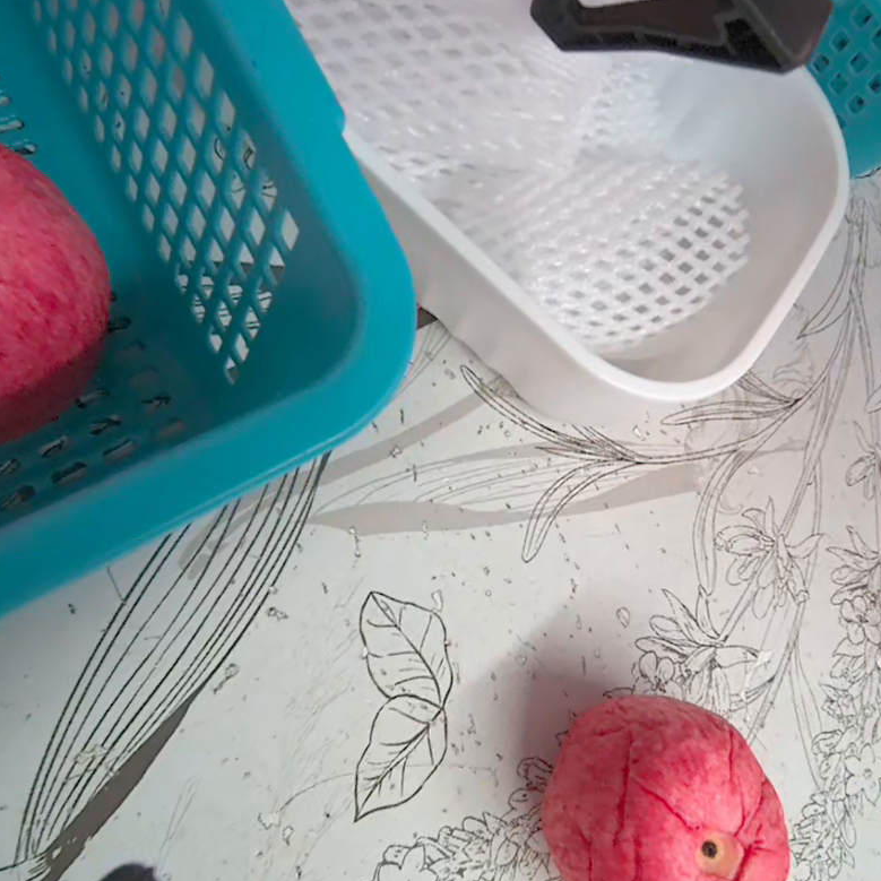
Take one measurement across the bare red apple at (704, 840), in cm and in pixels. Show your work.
Actual size ≈ 7.3 cm
Edge pixels: (546, 784), (790, 871)
Apparent size = sqrt((790 - 546)^2 + (871 - 784)^2) = 259 px
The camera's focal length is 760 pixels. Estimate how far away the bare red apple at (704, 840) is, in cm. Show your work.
Distance = focal length * actual size / apparent size = 760 * 7.3 / 259 = 21.4 cm
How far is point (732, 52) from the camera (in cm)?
18.2
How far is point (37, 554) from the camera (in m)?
0.13
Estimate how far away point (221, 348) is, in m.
0.23
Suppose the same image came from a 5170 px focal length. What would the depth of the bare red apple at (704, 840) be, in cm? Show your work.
Distance = focal length * actual size / apparent size = 5170 * 7.3 / 259 = 145.7 cm
